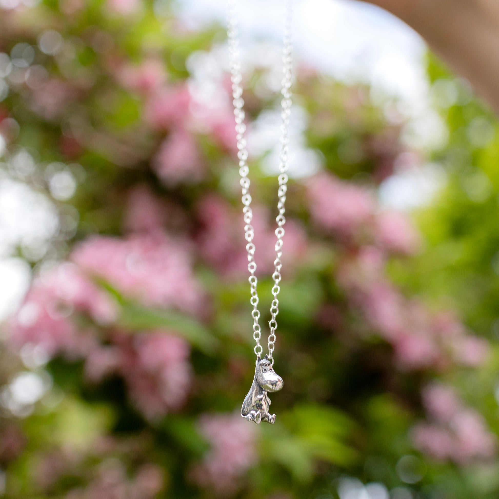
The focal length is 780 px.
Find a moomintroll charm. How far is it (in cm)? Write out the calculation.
Location: (260, 392)
Edge pixels: (255, 422), (267, 356)
Size in the image = √((267 - 255)² + (422 - 356)²) = 67 px
True size ≈ 1.6 cm
Distance = focal length × true size / size in the image = 780 × 1.6 / 67 = 18.6 cm
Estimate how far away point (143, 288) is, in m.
0.235
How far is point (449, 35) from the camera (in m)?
0.248
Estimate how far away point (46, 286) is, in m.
0.231
